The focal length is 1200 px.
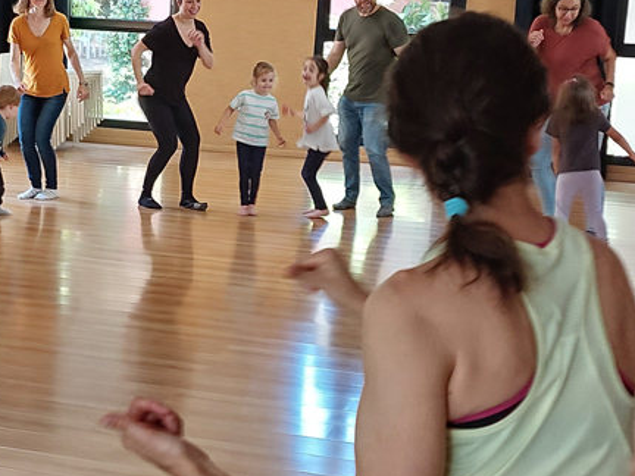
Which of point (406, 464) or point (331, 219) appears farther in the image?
point (331, 219)

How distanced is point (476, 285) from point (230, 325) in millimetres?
4059

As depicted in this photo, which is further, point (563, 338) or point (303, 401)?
point (303, 401)

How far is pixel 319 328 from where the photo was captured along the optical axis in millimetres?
5186

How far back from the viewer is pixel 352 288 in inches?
57.1

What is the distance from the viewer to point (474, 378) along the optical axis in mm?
1063

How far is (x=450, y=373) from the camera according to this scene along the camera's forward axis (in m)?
1.06

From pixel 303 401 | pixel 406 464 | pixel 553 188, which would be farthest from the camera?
pixel 553 188

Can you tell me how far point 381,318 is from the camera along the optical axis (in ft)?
3.48

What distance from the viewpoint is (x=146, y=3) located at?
33.3 feet

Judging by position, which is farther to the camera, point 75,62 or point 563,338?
point 75,62

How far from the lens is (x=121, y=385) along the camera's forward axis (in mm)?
4222

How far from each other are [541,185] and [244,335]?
224cm

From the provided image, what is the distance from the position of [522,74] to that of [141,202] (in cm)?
661

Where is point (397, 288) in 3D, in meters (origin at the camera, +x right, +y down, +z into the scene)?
(0.07, 0.04, 1.07)

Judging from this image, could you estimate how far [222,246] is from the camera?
6639 mm

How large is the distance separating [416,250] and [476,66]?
18.8 feet

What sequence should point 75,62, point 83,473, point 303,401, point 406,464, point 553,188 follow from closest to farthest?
1. point 406,464
2. point 83,473
3. point 303,401
4. point 553,188
5. point 75,62

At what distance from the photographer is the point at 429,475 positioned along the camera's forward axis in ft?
3.41

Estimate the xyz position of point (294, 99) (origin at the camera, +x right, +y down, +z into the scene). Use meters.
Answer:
(-0.19, -1.17, 10.11)

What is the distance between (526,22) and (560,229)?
851cm

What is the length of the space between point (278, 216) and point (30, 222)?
1.61 meters

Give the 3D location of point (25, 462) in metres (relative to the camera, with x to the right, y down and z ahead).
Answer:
(-0.85, 0.65, 3.47)
